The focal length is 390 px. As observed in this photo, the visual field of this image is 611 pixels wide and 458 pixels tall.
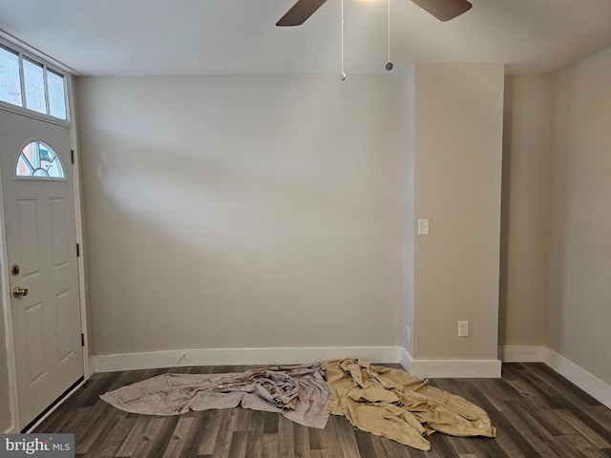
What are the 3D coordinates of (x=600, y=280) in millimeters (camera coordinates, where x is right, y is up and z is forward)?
(2136, -369, 2832)

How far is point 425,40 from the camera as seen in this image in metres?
2.57

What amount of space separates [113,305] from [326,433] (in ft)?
6.93

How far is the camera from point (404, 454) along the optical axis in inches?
90.2

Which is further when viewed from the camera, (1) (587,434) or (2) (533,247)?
(2) (533,247)

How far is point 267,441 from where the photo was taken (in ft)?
7.97

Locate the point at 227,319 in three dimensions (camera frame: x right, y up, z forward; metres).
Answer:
(-0.69, -0.80, 3.48)

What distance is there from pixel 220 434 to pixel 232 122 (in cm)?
239

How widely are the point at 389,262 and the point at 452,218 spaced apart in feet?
2.19

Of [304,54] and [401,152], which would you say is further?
[401,152]

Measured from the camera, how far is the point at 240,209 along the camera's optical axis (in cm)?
341

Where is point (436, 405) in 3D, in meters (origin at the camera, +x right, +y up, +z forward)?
(0.90, -1.21, 2.70)

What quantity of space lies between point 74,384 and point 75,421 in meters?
0.53

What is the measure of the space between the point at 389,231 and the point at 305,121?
1.21 meters

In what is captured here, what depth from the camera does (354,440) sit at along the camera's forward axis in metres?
2.43

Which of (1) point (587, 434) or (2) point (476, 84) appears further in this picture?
(2) point (476, 84)

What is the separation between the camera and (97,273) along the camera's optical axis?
3369mm

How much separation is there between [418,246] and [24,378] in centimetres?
290

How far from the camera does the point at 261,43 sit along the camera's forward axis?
2.59 metres

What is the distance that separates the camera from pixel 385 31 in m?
2.42

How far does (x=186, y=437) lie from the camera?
8.10 ft
